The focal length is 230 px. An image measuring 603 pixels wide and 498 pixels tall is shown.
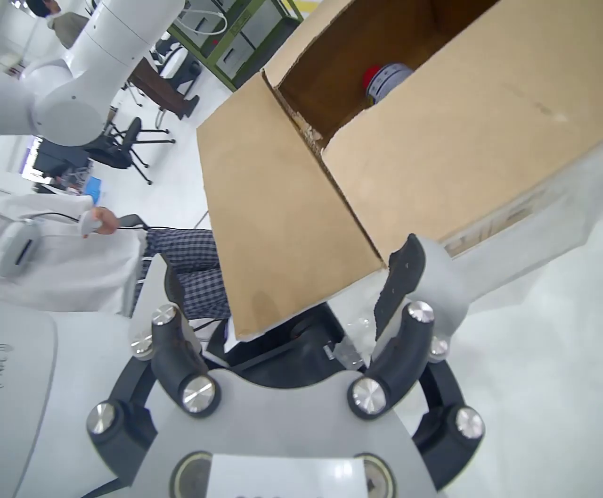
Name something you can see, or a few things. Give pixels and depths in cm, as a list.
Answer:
- red-lidded canister (386, 78): 30.1 cm

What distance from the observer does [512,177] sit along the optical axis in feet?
0.361

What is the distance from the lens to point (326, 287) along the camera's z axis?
0.505 ft

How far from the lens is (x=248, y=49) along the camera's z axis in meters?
1.623

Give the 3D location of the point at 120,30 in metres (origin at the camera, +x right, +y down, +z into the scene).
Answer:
(-0.231, -0.285, 0.272)

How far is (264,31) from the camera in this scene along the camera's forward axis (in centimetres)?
154.8

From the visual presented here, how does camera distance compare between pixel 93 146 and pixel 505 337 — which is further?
pixel 93 146

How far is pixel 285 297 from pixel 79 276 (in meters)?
0.790

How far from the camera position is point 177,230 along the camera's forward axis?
2.721 feet

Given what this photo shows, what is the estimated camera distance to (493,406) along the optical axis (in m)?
0.197

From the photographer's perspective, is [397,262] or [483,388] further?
[483,388]

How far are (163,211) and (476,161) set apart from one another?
261.5 centimetres

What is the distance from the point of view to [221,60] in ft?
5.331

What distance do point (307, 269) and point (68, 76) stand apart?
430 mm

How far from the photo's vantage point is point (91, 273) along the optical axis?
66.2 cm

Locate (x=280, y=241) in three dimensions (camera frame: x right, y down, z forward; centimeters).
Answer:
(-1.1, -0.1, 18.3)

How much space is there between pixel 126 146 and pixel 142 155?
2.511 feet
